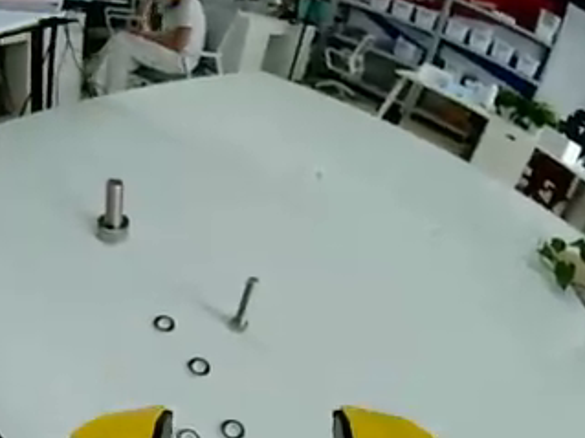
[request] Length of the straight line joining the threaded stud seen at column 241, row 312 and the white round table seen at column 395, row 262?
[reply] Straight line: 257 mm.
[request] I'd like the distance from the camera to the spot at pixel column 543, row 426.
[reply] Maybe 333 mm.
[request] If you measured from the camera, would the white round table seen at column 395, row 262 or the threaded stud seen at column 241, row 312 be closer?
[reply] The threaded stud is closest.
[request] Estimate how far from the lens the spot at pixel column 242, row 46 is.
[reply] 3294 mm, roughly.
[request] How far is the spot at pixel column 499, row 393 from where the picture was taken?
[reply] Around 362 mm.
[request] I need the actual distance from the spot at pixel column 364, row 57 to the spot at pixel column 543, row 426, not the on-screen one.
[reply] Around 5121 mm.
